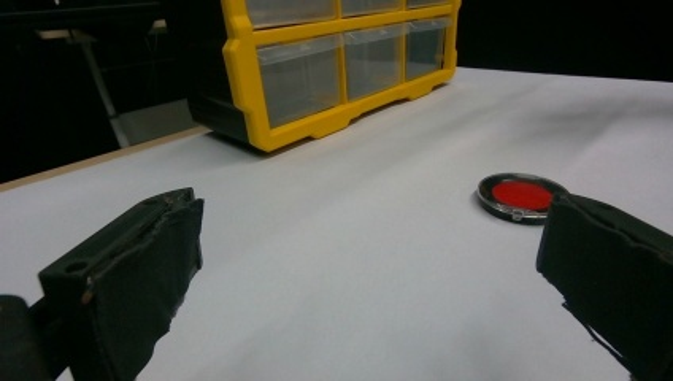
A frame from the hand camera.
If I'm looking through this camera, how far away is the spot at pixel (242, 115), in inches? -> Estimated at 13.2 inches.
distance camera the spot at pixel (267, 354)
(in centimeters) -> The depth is 15.6 centimeters.
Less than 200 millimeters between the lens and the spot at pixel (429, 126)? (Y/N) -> N
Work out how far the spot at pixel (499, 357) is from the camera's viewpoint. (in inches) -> It's roughly 5.8 inches from the lens.
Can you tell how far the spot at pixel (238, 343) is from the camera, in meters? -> The depth is 0.162 meters.
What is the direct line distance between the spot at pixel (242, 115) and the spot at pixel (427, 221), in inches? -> 8.1 inches
